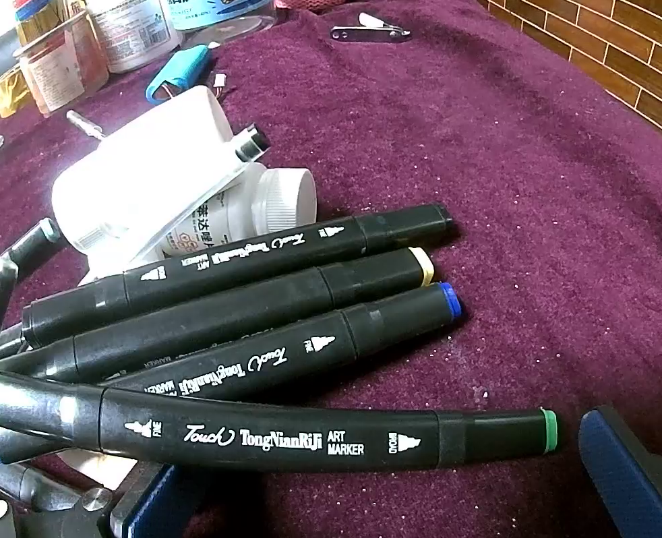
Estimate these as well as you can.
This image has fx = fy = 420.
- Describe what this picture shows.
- Several black art markers lie in front of white bottles on a dark purple cloth, with some containers behind them and a brick-patterned surface in the top right corner.
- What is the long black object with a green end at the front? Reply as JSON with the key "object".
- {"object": "art marker"}
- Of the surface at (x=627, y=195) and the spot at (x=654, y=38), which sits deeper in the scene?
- The spot at (x=654, y=38)
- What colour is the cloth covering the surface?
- Deep purple
